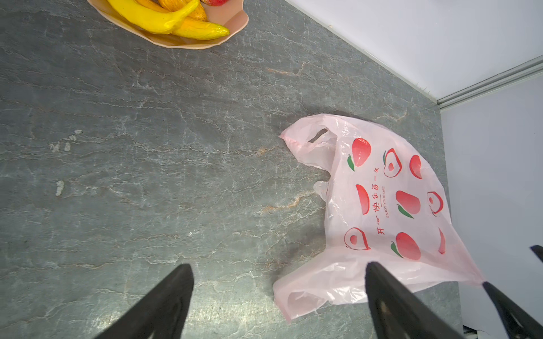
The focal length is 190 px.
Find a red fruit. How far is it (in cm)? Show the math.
Pixel: (361, 145)
Edge pixels: (360, 138), (363, 164)
Apparent size = sqrt((363 - 360)^2 + (164 - 138)^2) = 26 px
Real size: about 5.3 cm
Depth = focal length * real size / apparent size = 190 * 5.3 / 26 = 38.7 cm
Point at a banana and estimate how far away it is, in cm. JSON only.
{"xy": [157, 23], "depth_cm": 25.8}
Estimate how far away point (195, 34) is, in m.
0.286
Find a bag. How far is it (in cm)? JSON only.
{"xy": [387, 217], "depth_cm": 41.2}
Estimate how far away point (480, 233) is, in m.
0.579
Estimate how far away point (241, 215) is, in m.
0.321
